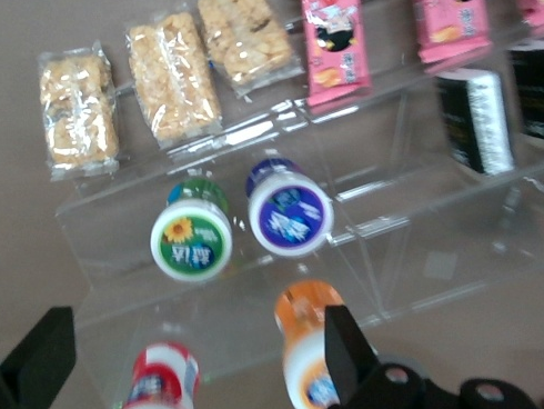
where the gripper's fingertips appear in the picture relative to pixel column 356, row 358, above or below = above
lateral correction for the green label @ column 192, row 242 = left
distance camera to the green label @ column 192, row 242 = 29cm
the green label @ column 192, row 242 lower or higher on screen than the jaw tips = higher
